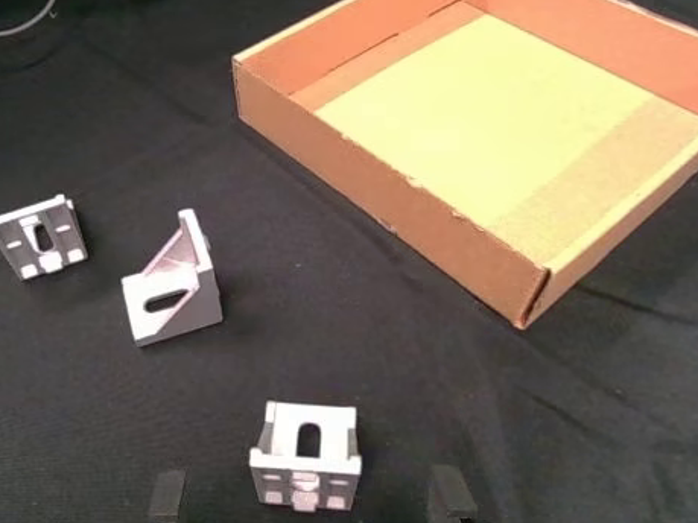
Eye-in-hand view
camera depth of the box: 0.35 m.
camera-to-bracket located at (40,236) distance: 0.27 m.
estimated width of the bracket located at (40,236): 0.03 m.
